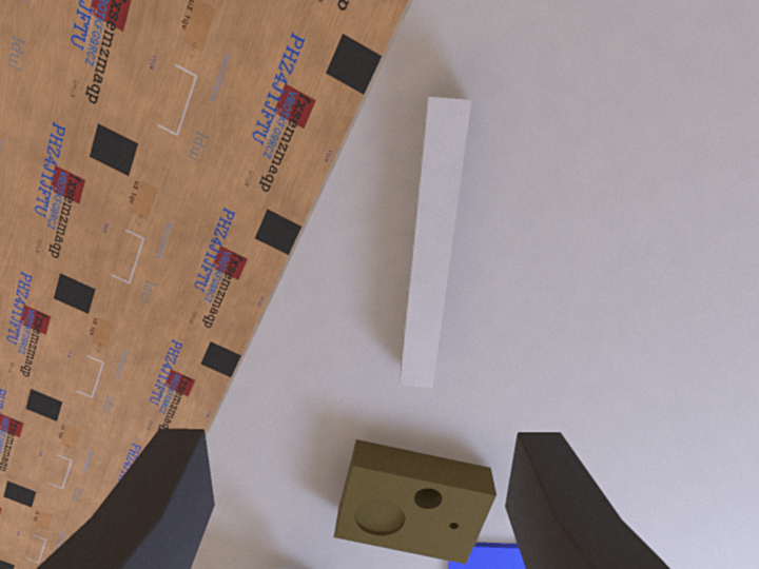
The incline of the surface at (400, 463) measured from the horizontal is 90 deg.
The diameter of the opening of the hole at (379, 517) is 3cm.
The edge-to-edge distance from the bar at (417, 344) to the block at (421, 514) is 7cm.
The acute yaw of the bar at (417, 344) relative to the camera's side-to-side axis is 86 deg.
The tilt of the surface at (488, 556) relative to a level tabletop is 0 deg.
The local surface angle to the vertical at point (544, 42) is 90 deg.
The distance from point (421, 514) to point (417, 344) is 13cm.
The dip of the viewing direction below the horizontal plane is 66 deg.
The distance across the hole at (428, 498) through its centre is 2cm.
